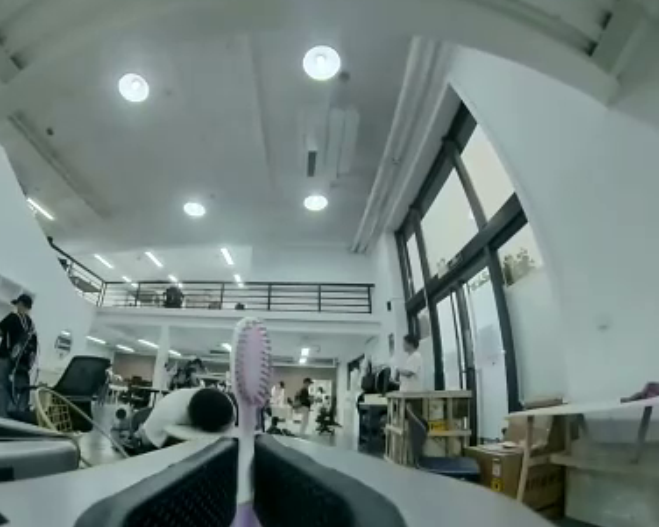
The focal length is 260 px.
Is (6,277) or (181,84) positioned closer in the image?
(6,277)

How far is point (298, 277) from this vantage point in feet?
20.779

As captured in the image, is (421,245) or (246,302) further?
(246,302)

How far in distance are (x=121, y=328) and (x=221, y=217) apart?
3820 mm

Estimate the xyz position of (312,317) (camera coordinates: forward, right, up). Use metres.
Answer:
(5.642, -0.331, -1.156)

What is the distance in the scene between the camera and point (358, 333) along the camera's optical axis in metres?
5.627

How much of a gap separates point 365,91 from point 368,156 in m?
1.270

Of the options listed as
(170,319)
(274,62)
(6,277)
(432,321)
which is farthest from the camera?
(170,319)

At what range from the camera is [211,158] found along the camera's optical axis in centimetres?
480.3

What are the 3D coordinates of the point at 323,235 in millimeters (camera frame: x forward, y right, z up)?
(6829, -142, 710)

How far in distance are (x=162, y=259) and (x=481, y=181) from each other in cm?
700.9

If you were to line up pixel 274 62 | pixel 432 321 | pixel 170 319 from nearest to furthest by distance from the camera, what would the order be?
1. pixel 274 62
2. pixel 432 321
3. pixel 170 319

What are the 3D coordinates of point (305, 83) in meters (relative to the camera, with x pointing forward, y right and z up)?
(3.845, -0.221, 2.797)

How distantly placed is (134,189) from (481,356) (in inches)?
283.22

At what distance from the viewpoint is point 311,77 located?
12.352 ft

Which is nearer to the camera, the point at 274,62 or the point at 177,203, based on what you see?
the point at 274,62

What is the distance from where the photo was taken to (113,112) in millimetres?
3484

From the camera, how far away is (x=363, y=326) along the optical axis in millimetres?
5679

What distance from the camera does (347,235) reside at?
6.852m

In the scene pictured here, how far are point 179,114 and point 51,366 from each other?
4.895 meters

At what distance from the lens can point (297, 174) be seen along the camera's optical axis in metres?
5.385

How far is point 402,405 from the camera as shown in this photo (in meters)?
1.892

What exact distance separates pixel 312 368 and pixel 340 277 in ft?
7.628
